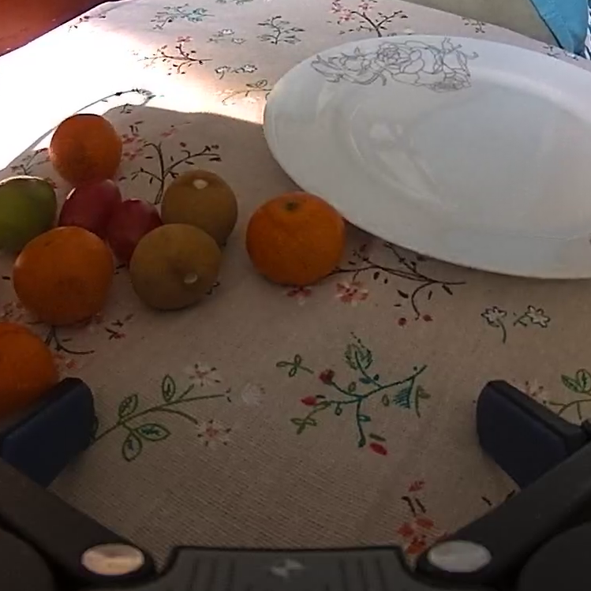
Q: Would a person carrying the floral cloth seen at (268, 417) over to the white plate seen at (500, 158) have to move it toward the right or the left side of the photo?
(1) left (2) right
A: (2) right
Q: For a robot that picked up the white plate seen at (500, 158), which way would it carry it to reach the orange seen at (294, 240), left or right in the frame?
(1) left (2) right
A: (1) left
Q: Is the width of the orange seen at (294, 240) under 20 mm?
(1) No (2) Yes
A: (1) No
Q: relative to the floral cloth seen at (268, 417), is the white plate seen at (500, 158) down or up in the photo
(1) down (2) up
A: (2) up
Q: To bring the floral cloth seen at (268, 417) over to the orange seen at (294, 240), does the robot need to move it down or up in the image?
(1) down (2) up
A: (2) up
